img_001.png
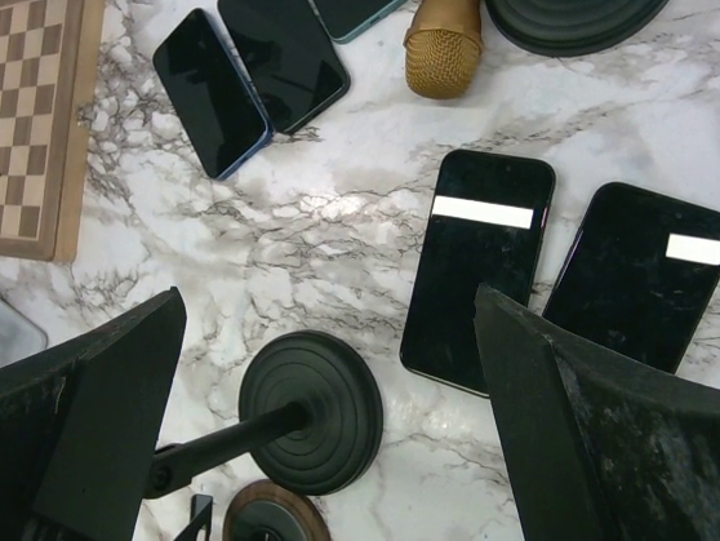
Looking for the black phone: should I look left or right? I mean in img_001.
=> right
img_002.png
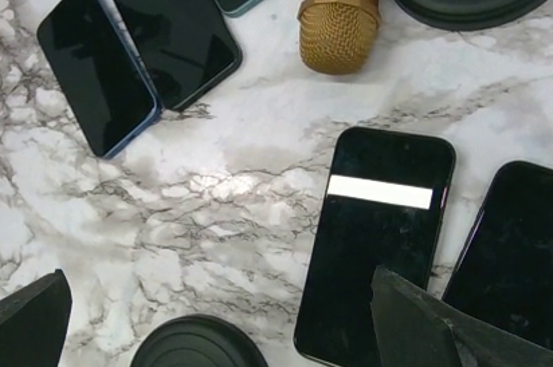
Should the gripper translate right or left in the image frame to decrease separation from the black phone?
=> right
